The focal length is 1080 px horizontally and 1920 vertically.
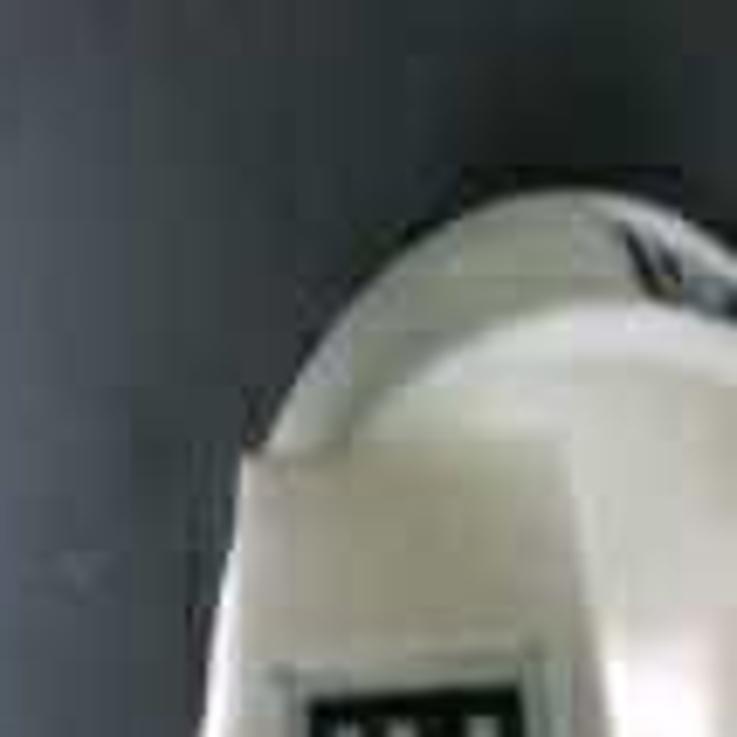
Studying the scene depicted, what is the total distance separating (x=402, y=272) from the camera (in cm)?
14.5

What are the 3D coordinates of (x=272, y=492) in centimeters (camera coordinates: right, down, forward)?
(-0.9, 0.6, 9.9)

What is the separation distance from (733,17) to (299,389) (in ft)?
0.206

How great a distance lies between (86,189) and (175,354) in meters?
0.017

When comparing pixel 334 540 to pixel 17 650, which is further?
pixel 17 650

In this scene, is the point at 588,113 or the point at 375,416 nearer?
the point at 375,416

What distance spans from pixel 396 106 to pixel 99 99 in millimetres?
39

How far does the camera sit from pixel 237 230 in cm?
14.8

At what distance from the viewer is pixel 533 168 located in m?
0.146

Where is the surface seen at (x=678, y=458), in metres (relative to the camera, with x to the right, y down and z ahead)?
(0.041, 0.007, 0.145)

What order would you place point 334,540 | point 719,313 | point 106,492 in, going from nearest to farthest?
point 334,540
point 719,313
point 106,492

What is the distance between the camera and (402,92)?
0.145 metres

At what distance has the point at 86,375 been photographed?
0.153m

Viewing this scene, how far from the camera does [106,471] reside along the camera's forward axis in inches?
6.11

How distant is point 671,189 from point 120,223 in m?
0.074

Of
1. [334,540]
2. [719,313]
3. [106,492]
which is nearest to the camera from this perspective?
[334,540]

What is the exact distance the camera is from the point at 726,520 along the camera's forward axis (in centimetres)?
14.7

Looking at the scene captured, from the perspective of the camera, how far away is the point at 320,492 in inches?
3.87

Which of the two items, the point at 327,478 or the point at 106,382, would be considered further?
the point at 106,382

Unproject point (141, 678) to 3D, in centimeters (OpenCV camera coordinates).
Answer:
(-3.4, 2.6, 16.1)

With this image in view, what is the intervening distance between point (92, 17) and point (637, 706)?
9.1 cm

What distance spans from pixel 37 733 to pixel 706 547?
99 millimetres

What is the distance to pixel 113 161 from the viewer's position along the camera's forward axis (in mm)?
147
